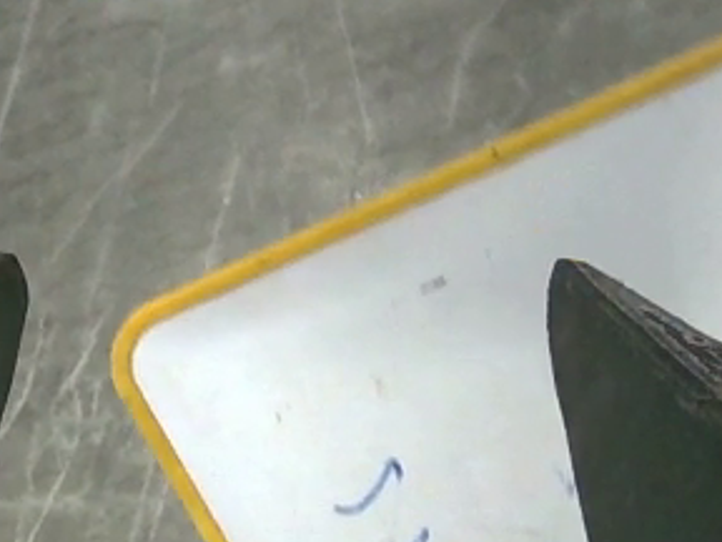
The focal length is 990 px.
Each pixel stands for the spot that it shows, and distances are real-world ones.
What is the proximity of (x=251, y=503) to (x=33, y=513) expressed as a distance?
0.173 m

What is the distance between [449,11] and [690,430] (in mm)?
345

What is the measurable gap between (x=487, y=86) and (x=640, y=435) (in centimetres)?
31.3

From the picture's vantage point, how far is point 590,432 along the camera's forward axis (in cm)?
13.1

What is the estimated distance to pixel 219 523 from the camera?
0.973ft

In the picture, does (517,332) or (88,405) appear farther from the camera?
(88,405)

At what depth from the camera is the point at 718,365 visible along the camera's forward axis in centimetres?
10.3

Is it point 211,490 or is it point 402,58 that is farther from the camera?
point 402,58

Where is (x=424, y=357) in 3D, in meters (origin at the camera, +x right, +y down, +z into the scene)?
(0.018, 0.024, 0.281)

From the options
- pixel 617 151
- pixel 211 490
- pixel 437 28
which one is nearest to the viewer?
pixel 617 151

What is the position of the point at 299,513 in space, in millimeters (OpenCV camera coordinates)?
(-18, 70, 296)

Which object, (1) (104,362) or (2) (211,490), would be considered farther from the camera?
(1) (104,362)

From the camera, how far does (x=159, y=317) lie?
0.276 meters

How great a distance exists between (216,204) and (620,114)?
216mm

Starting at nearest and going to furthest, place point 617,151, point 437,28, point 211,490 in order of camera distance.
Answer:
point 617,151 < point 211,490 < point 437,28

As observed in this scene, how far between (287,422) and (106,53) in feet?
0.803

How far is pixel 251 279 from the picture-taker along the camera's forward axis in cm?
27.2

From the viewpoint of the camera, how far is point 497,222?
0.878 ft

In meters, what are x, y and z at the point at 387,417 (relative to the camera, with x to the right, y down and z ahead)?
(0.007, 0.041, 0.287)

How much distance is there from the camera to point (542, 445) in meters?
0.291

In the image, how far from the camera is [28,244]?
448 mm

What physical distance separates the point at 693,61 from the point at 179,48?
0.858 ft

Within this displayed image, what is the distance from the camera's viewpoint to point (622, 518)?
118mm
